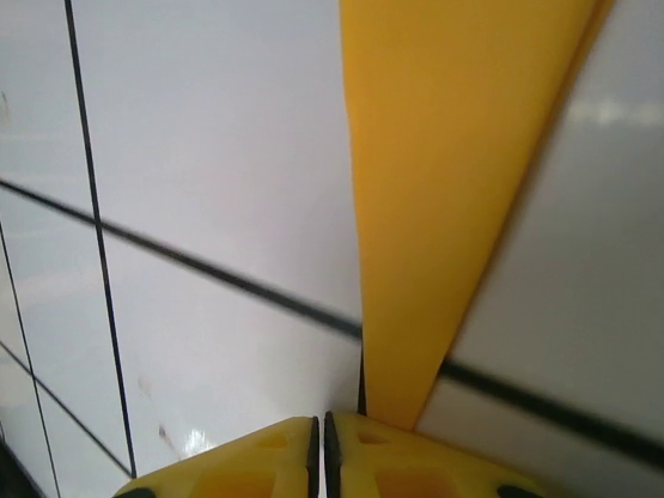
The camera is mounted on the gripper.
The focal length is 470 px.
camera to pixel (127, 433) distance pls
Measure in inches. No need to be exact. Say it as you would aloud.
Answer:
seven inches
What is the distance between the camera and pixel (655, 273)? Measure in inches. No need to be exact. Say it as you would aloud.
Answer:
two inches
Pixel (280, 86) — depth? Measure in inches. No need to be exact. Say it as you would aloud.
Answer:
three inches
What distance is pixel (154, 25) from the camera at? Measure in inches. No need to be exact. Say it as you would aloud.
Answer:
four inches
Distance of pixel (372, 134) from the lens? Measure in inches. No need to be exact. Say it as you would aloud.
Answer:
three inches
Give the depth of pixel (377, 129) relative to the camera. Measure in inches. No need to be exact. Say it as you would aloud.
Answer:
three inches
